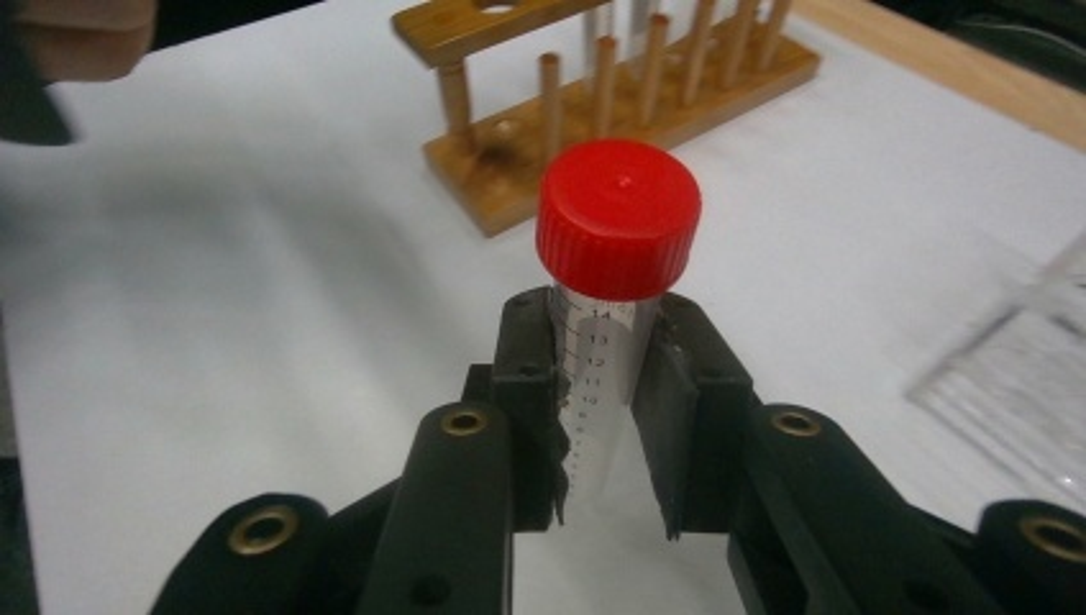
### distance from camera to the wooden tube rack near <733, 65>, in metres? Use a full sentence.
Measured from the camera, the wooden tube rack near <733, 65> is 0.305 m away.

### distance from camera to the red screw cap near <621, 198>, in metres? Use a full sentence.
Measured from the camera, the red screw cap near <621, 198> is 0.063 m away.

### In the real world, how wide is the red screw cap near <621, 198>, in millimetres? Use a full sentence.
The red screw cap near <621, 198> is roughly 17 mm across.

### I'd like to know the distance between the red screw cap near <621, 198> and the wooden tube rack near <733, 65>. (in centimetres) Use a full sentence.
Taking depth into account, the red screw cap near <621, 198> and the wooden tube rack near <733, 65> are 28.7 cm apart.

